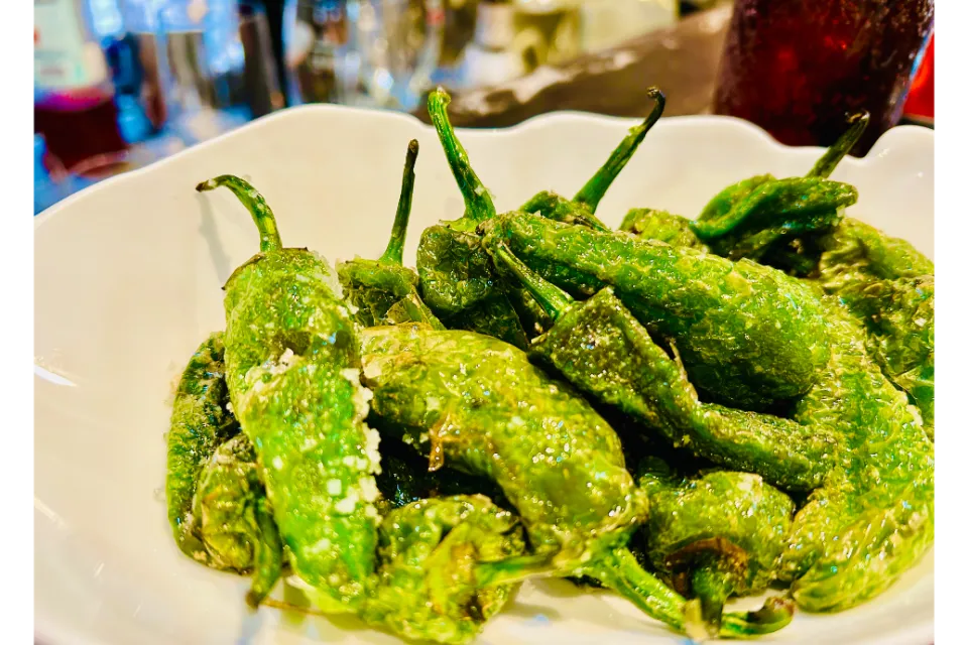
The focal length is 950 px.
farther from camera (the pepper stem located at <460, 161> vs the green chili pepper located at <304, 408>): pepper stem
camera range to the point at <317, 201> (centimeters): 21.9
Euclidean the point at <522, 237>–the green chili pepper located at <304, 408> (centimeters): 5.0
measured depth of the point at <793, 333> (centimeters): 15.9
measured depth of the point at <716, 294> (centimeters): 15.9
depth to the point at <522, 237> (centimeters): 16.7
